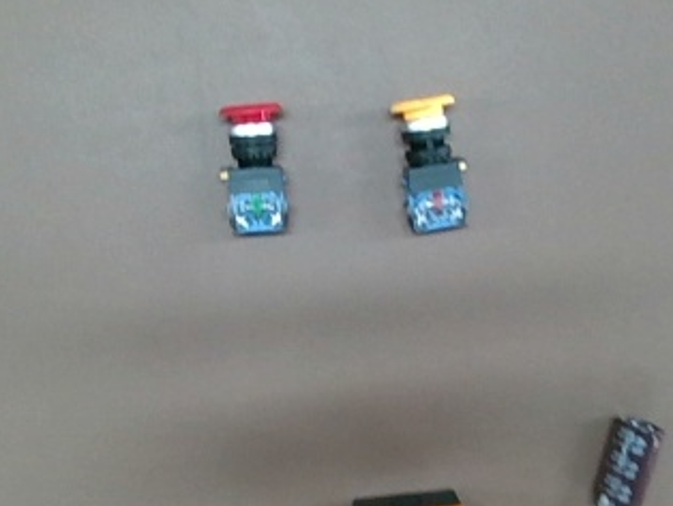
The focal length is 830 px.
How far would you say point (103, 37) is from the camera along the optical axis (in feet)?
1.703

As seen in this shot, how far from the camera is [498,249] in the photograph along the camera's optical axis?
54.1 centimetres

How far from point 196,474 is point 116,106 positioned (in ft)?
0.810

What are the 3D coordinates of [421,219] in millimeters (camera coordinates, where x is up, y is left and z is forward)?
(20, -51, 511)

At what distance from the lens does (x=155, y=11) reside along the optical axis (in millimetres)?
519

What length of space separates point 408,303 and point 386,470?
0.377 feet

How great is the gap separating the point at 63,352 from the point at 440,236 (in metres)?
0.258

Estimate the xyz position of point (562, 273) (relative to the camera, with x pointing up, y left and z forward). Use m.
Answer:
(-0.014, -0.146, 0.544)

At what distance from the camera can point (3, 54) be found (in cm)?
51.8

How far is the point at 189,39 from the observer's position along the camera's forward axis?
0.521m

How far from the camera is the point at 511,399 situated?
1.808ft

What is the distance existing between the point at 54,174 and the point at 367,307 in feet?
0.715

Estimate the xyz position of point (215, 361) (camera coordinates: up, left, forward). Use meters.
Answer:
(-0.072, 0.080, 0.541)

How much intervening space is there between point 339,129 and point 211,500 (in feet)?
0.856

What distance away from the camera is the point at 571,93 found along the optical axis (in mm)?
533

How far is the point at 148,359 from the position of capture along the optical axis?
54.0 cm

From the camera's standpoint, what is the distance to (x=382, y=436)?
0.550m

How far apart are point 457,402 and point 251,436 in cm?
13.9
